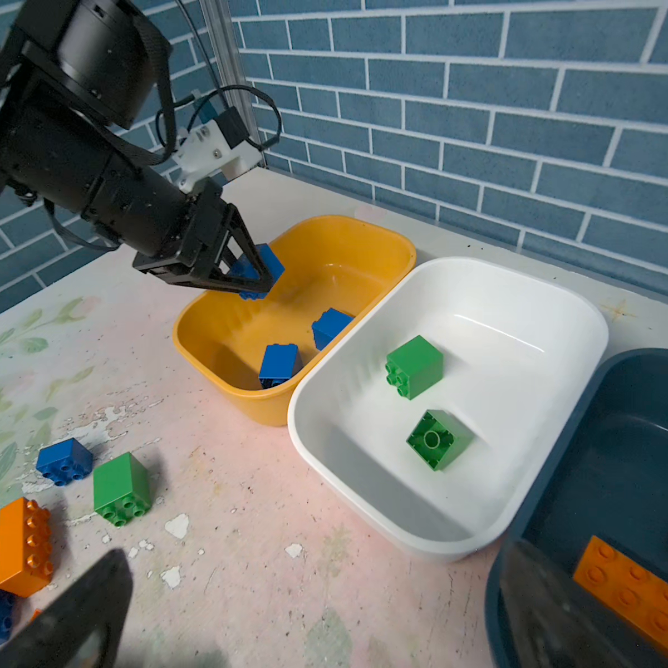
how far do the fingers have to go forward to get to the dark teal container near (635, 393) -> about 0.173 meters
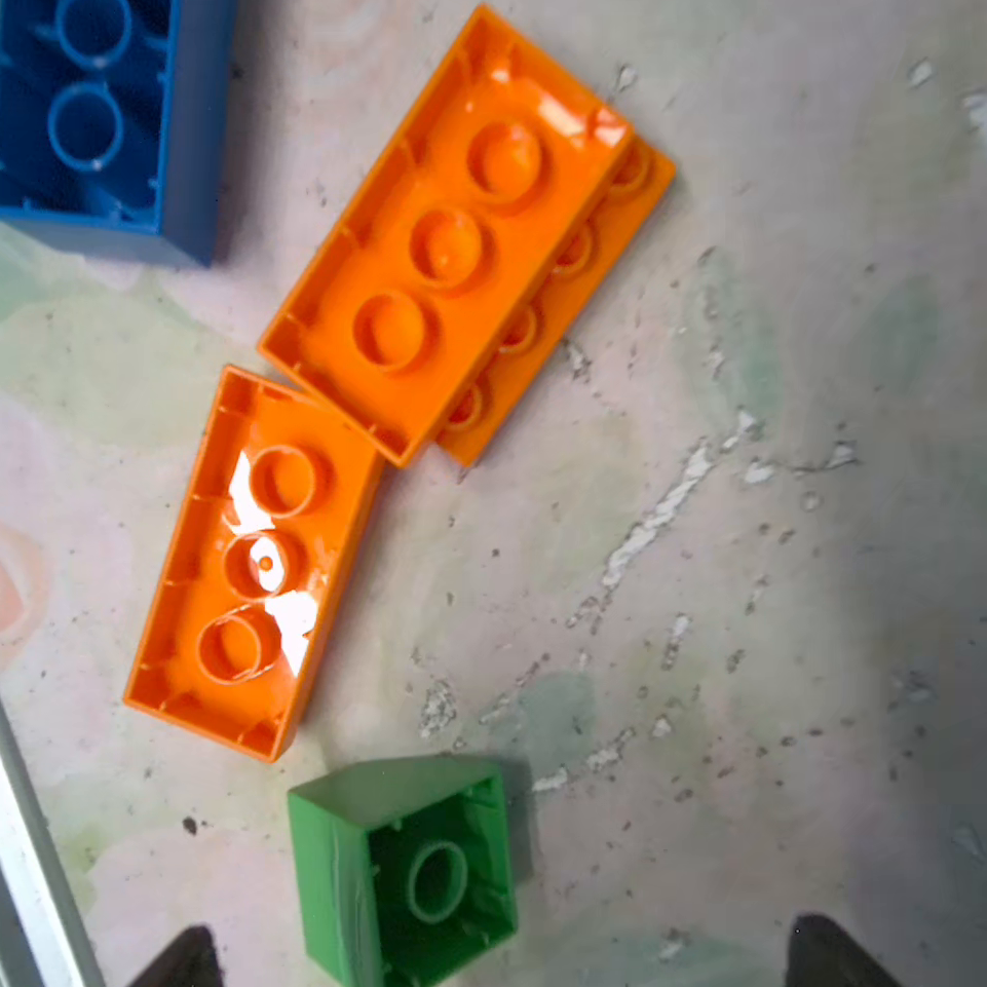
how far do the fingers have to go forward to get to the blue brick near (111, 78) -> about 0.083 meters
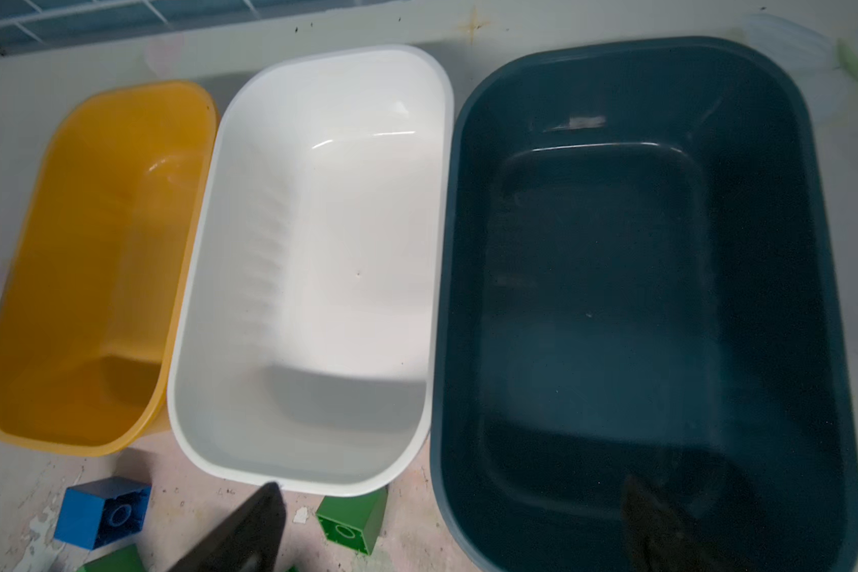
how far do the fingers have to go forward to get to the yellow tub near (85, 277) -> about 0.203 meters
